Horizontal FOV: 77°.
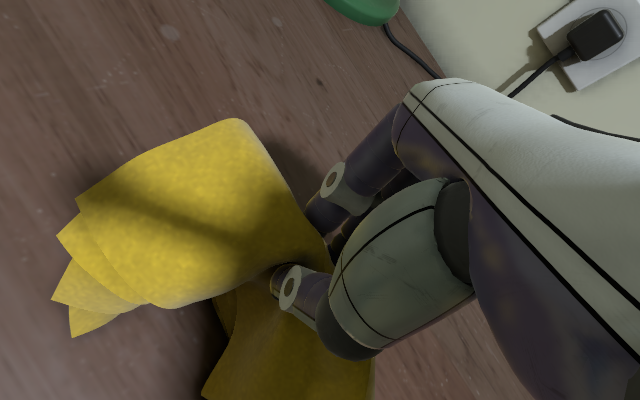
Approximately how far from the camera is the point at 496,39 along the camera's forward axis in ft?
1.574

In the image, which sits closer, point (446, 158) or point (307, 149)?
point (446, 158)

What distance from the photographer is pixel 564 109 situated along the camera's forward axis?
464mm

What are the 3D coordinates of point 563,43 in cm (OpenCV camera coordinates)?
(26.2, -16.8, 43.4)

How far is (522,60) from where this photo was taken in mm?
471

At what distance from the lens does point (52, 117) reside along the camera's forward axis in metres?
0.212

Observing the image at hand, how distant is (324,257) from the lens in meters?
0.158

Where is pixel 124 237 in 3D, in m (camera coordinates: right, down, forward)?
(-0.073, 0.014, 0.150)

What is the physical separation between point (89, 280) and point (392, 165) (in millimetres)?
126

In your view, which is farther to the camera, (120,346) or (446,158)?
(120,346)

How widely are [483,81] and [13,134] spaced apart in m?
0.485

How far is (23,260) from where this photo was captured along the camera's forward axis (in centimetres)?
18.0

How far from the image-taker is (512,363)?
68 mm

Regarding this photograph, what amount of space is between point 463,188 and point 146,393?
7.01 inches

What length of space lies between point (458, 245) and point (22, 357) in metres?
0.183

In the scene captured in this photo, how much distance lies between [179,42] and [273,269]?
7.64 inches

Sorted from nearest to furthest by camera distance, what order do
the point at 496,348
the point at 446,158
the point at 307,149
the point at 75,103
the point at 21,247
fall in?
the point at 446,158 < the point at 21,247 < the point at 75,103 < the point at 307,149 < the point at 496,348

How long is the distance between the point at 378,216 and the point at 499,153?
0.029m

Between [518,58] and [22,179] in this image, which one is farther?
[518,58]

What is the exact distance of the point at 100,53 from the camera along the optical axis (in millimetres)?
243

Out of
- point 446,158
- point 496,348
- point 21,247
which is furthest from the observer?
point 496,348

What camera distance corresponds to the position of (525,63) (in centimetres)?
47.1

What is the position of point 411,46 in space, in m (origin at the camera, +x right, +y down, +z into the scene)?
(0.112, -0.188, 0.495)
